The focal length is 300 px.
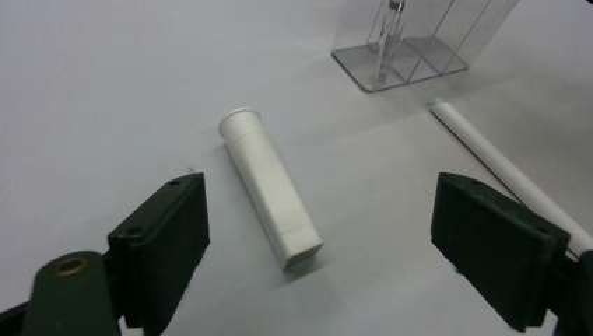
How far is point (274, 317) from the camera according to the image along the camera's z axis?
13.7 centimetres

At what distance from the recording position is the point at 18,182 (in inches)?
6.11

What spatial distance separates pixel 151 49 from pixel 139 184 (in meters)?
0.12

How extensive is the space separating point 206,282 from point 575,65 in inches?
16.58

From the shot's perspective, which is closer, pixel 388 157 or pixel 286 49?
pixel 388 157

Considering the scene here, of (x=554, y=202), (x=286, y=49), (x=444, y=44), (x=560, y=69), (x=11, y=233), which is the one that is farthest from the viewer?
(x=560, y=69)

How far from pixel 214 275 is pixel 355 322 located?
0.07m

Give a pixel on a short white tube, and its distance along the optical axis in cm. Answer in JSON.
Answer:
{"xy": [270, 185], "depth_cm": 15.3}

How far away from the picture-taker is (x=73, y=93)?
0.20 metres

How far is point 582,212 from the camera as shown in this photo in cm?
20.3

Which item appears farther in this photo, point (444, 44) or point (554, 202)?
point (444, 44)

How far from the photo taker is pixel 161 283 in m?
0.07

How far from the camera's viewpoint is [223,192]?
0.17 metres

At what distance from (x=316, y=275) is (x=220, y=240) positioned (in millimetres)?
52

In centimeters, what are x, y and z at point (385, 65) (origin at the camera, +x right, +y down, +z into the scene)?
(6.5, -7.5, 22.1)

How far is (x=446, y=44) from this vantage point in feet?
0.77

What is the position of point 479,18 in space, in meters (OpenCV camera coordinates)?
(0.137, -0.112, 0.226)

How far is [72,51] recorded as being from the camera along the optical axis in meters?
0.22
